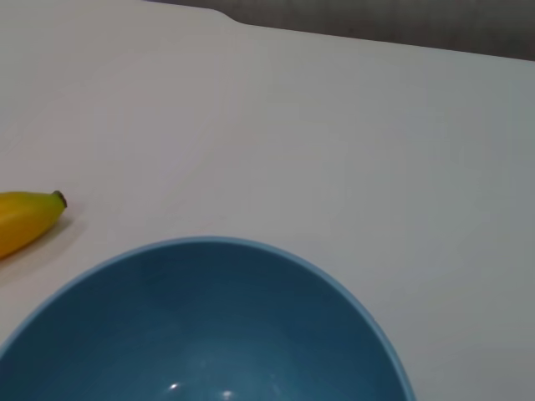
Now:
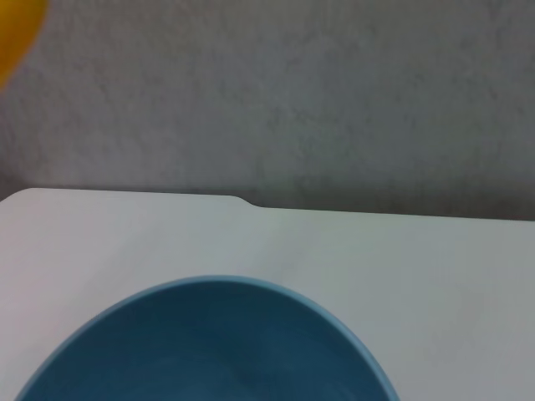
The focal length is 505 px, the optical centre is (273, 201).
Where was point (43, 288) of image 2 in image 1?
out of view
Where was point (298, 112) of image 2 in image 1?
out of view
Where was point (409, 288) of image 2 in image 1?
[398, 118]
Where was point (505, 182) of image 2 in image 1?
[518, 19]
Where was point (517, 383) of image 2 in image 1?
[499, 214]
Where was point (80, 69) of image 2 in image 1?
out of view
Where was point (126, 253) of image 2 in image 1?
[87, 57]
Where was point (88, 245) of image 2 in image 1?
[43, 45]
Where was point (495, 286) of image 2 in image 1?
[490, 123]
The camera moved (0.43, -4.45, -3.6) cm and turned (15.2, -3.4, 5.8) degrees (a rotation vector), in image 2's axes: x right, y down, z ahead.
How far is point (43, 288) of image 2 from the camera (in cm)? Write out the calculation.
Match in image 1: out of view, so can't triangulate
Estimated depth ≈ 53.7 cm
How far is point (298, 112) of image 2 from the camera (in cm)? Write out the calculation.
Match in image 1: out of view, so can't triangulate
Estimated depth ≈ 56.9 cm
